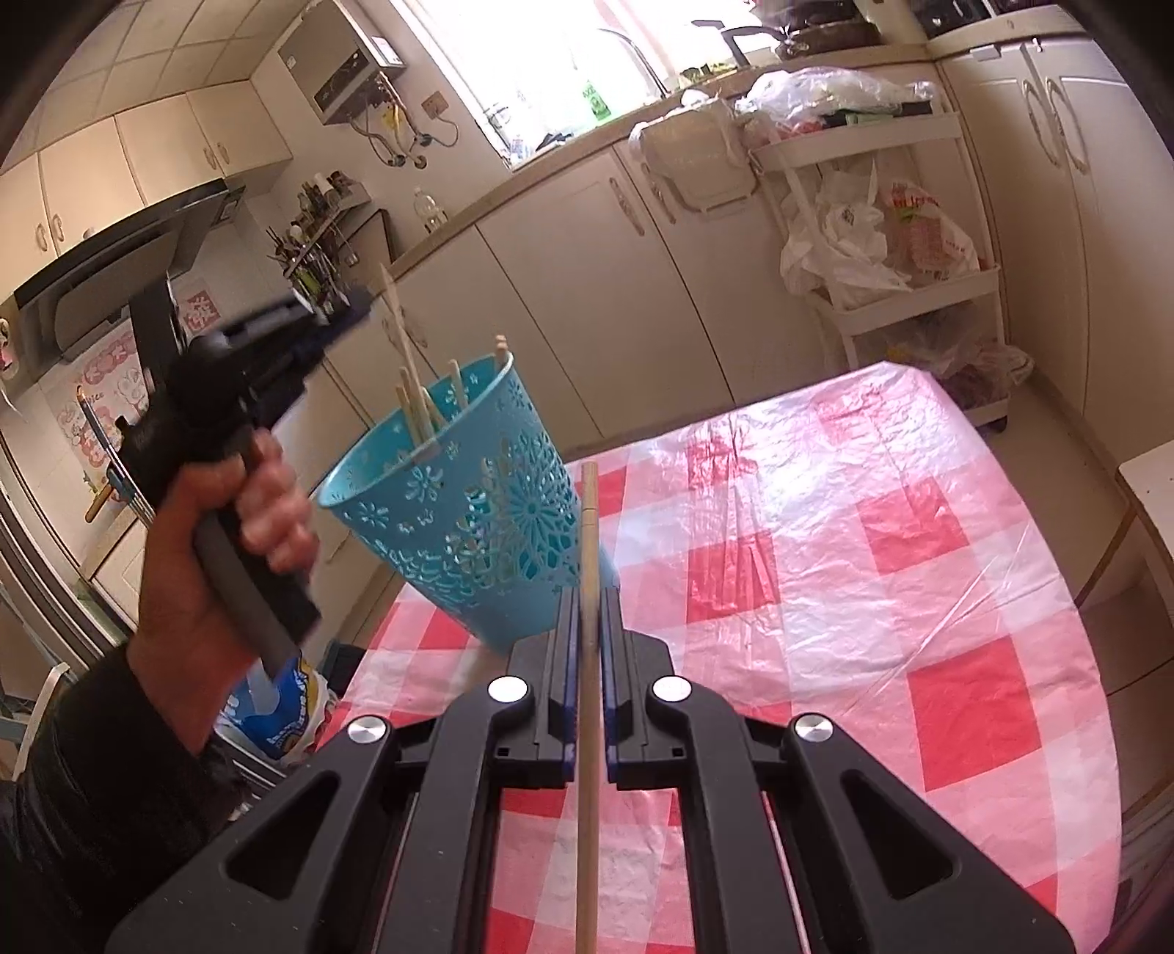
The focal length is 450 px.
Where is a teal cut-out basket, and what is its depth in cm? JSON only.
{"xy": [475, 511], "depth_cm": 19.7}
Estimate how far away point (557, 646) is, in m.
0.097
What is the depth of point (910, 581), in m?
0.181
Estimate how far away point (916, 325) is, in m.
0.649
